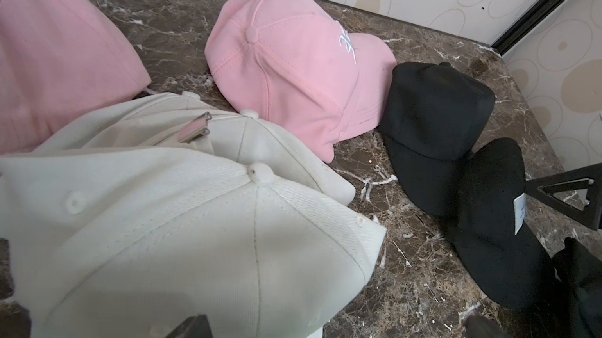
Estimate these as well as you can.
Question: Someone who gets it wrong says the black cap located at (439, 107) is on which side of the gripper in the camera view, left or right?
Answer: left

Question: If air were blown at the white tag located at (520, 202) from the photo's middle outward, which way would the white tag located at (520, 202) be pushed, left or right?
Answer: right

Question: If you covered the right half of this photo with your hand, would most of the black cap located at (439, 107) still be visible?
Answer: no

